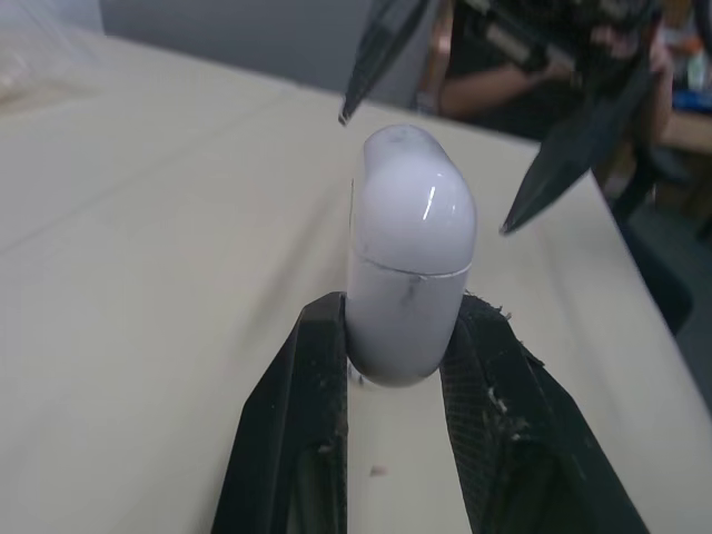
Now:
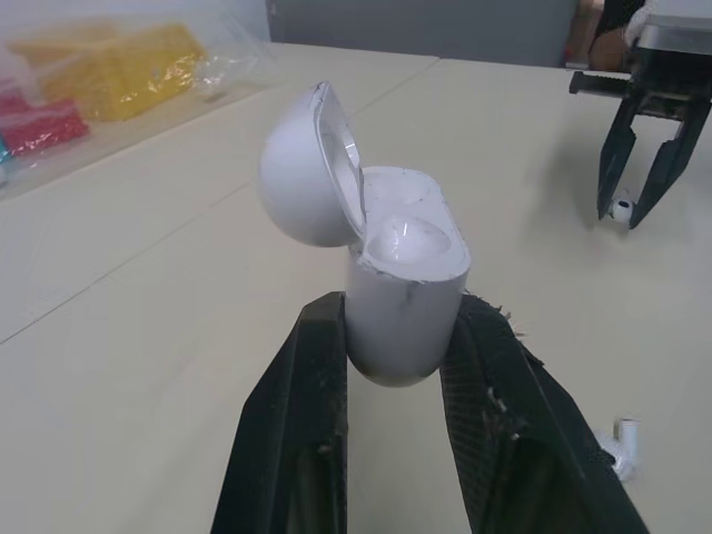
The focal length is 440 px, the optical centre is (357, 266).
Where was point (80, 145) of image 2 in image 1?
out of view
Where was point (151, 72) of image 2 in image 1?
out of view
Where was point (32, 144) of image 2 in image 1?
out of view
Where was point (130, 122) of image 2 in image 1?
out of view
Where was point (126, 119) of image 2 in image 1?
out of view
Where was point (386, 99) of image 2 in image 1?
[237, 126]
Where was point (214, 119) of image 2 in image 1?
[1, 128]
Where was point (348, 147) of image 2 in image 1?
moved
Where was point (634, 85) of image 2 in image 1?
moved
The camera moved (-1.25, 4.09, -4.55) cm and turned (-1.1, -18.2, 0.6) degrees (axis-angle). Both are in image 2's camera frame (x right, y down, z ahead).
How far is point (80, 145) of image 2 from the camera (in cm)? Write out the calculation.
Same point in image 1: out of view, so can't triangulate
Depth ≈ 42.4 cm
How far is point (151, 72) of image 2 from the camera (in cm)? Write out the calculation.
Same point in image 1: out of view, so can't triangulate
Depth ≈ 47.1 cm
